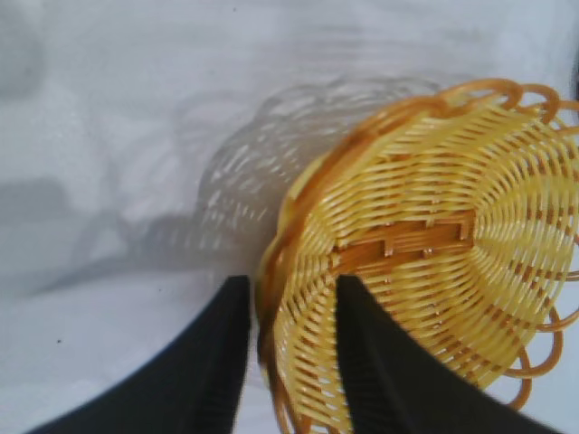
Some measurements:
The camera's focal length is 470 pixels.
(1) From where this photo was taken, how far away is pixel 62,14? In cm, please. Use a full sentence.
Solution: Looking through the camera, pixel 62,14 is about 13.0 centimetres away.
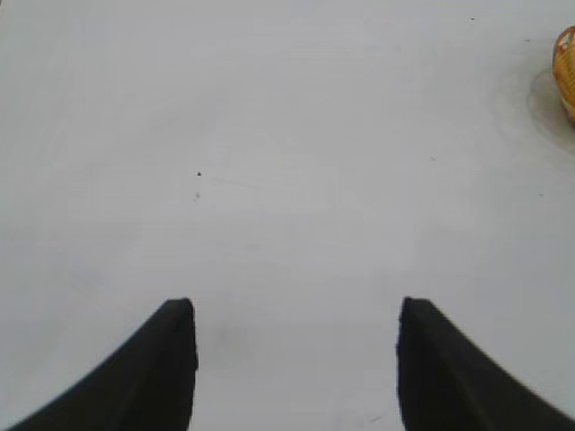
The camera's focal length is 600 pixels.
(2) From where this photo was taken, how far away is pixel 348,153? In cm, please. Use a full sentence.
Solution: Looking through the camera, pixel 348,153 is about 44.2 centimetres away.
